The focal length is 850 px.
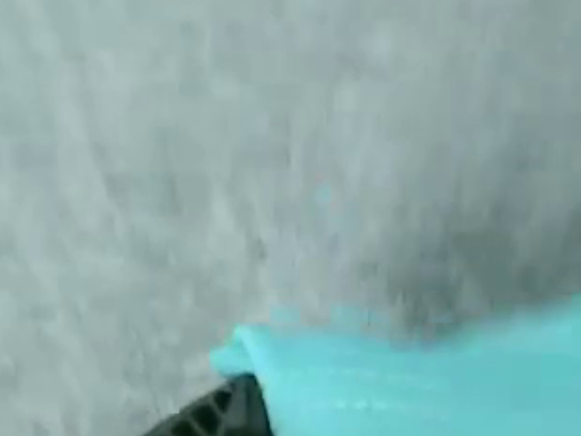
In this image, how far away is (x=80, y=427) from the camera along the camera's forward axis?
248 millimetres

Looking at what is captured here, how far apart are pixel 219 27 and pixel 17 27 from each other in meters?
0.065

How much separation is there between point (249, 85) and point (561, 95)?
0.100 metres

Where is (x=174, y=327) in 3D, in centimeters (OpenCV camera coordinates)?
(-3.5, 3.3, 25.5)

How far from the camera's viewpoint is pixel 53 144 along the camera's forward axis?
27.3 centimetres

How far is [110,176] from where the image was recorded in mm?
269

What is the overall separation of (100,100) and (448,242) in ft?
0.389

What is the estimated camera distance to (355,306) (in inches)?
10.06

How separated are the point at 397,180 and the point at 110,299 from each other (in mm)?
95

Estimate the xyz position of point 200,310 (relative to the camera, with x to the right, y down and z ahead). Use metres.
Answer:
(-0.027, 0.028, 0.257)

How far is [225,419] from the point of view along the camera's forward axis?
0.392 ft

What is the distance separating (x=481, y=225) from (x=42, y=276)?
0.135 m

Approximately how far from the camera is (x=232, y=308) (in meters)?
0.257

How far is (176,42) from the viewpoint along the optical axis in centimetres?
28.1

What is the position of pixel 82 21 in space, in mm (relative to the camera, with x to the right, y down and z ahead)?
(-67, -63, 284)

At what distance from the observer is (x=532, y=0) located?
0.922 ft

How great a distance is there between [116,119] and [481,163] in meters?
0.116

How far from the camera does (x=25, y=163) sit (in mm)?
272
